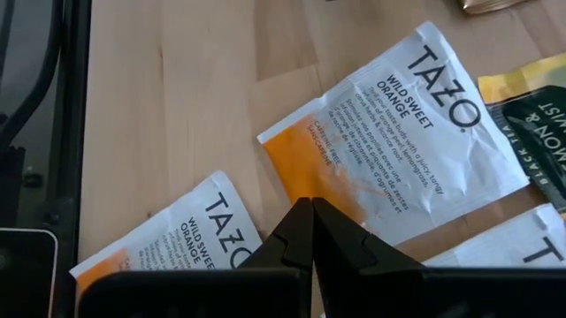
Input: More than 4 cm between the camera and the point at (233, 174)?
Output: yes
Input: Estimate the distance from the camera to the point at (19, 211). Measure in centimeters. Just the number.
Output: 11.8
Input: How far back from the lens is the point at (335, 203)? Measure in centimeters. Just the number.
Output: 9.3
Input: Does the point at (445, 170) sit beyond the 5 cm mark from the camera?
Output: yes
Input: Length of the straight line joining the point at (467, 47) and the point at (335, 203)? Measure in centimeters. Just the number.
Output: 7.0
